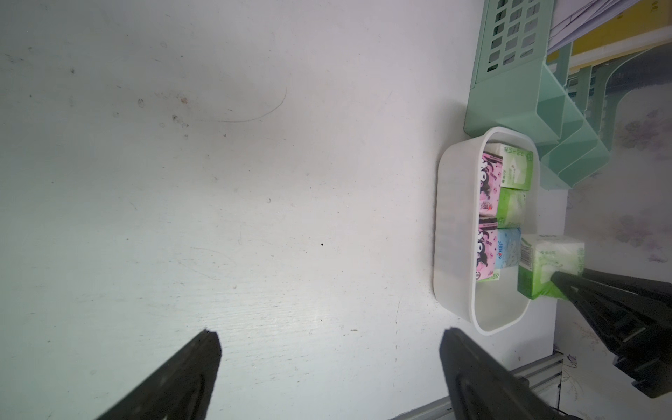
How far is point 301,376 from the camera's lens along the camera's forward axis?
0.242 metres

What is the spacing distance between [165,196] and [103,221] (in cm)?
4.0

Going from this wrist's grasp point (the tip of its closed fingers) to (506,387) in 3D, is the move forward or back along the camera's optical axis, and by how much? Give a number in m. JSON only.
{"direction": "back", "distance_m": 0.031}

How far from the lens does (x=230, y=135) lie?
7.92 inches

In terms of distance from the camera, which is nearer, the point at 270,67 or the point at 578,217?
the point at 270,67

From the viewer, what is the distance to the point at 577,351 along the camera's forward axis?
1.946 feet

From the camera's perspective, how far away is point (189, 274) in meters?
0.189

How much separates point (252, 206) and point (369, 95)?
0.176 m

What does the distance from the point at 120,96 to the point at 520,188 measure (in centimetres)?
44.7

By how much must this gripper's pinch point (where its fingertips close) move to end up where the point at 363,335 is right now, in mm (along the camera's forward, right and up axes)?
(184, 37, -92)

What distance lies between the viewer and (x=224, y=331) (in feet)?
0.667

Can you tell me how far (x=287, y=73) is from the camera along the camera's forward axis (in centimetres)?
22.4

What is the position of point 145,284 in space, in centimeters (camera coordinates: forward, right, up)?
(17.5, -13.9, -5.4)

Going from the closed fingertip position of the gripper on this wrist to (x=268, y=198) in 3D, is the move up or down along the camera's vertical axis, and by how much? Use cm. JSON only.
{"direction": "up", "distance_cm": 5.8}

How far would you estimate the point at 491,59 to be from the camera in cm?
34.9

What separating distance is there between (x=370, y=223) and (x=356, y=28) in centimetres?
20.5

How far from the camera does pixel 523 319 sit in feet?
1.609

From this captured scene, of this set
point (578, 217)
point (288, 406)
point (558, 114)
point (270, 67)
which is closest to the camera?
point (270, 67)

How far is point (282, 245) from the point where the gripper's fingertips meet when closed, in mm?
141

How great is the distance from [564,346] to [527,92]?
2.212 feet

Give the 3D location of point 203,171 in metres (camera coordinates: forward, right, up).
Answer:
(0.193, -0.105, 0.027)

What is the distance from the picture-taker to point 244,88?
205mm

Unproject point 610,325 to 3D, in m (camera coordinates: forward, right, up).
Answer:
(0.247, 0.293, -0.116)

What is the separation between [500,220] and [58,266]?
1.417 feet

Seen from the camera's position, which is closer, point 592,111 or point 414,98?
point 414,98

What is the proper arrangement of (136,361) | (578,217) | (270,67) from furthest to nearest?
(578,217) → (270,67) → (136,361)

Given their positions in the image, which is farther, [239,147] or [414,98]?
[414,98]
